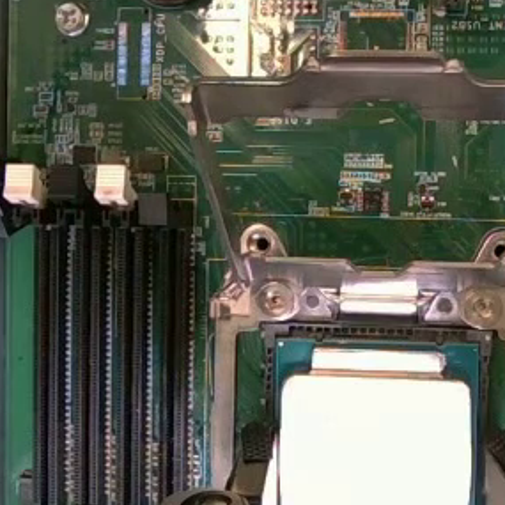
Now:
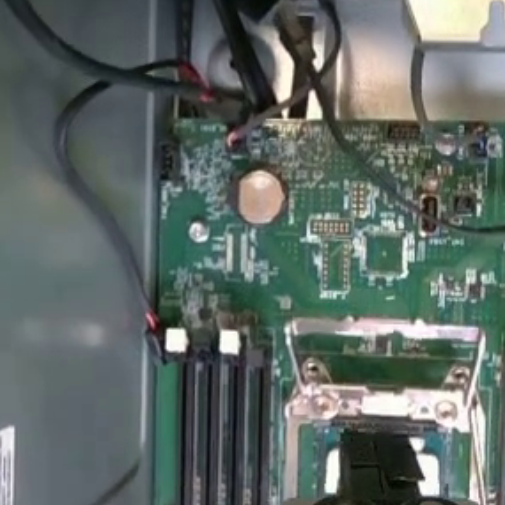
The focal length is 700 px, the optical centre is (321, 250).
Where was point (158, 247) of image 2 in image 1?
[6, 47]
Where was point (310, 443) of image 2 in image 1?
[255, 365]
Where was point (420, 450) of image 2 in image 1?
[439, 373]
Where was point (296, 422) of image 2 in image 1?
[231, 329]
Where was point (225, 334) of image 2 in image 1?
[104, 170]
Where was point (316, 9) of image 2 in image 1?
out of view
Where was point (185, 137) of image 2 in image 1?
out of view
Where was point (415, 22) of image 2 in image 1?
out of view
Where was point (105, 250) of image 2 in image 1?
out of view
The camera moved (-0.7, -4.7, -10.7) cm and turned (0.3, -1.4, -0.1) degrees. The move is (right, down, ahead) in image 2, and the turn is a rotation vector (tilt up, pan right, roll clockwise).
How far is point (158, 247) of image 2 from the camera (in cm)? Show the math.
In image 1: (6, 47)
Lens distortion: small
Without the rotation = (6, 47) rotated by (-0.3, 1.4, 0.1) degrees = (27, 53)
Shift in y = 53 − 247 = -194 px
Pixels from centre = 53 − 250 = -197 px
Depth = (focal length × move down − pixels from centre × move ahead) ÷ shift = (700 × (-4.7) − (-197) × (-10.7)) ÷ (-194) = (-3290 − 2107.9) ÷ (-194) = -5397.9 ÷ (-194) = 27.8 cm
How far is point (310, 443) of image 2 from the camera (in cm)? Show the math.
In image 1: (255, 365)
Lens distortion: small
Without the rotation = (255, 365) rotated by (-0.3, 1.4, 0.1) degrees = (272, 368)
Shift in y = 368 − 443 = -75 px
Pixels from centre = 368 − 250 = 118 px
Depth = (focal length × move down − pixels from centre × move ahead) ÷ shift = (700 × (-4.7) − 118 × (-10.7)) ÷ (-75) = (-3290 − (-1262.6)) ÷ (-75) = -2027.4 ÷ (-75) = 27.0 cm
